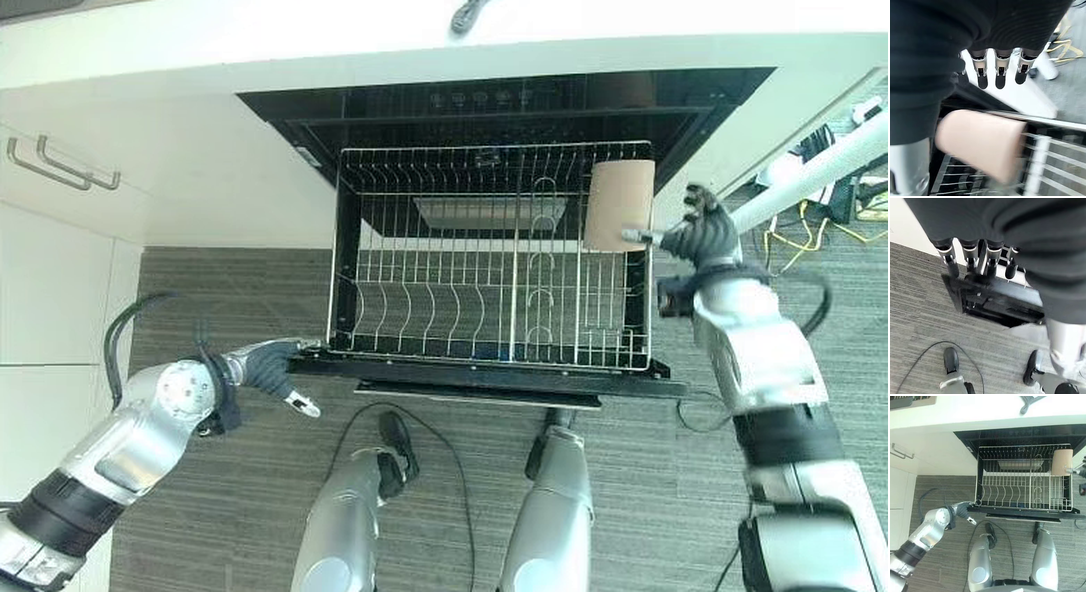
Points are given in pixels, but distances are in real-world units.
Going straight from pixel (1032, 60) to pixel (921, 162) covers 12.6 centimetres.
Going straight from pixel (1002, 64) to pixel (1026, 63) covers 2.5 centimetres.
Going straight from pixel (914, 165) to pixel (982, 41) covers 7.3 centimetres.
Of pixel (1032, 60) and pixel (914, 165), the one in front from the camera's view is pixel (914, 165).
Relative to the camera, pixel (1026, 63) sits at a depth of 14.0 centimetres.
